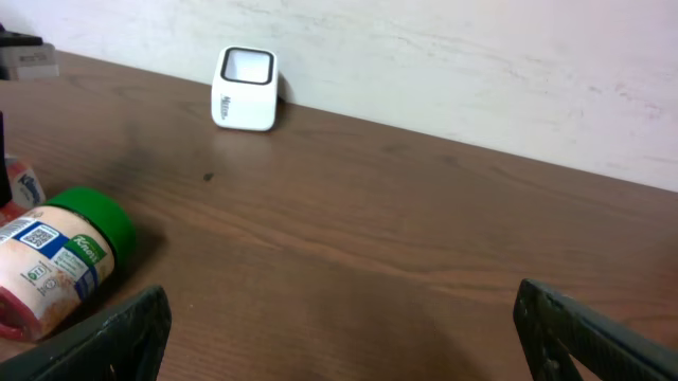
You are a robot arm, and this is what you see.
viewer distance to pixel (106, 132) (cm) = 43.2
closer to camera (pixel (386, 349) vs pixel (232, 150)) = pixel (386, 349)
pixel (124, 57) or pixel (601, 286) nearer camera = pixel (601, 286)
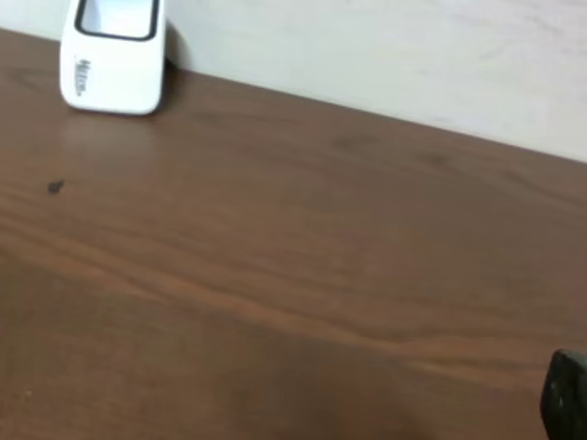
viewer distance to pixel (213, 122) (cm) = 50.5
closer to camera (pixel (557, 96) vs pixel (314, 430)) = pixel (314, 430)
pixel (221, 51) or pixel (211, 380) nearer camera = pixel (211, 380)
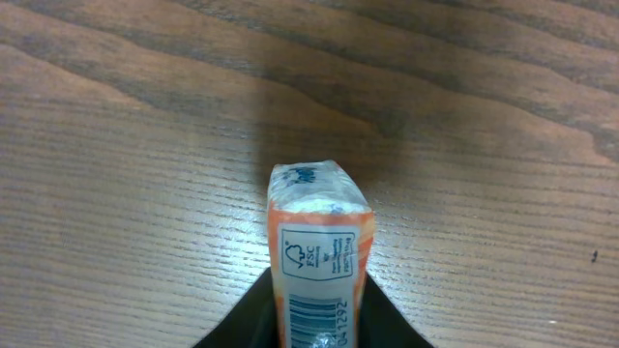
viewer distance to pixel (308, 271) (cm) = 7.0
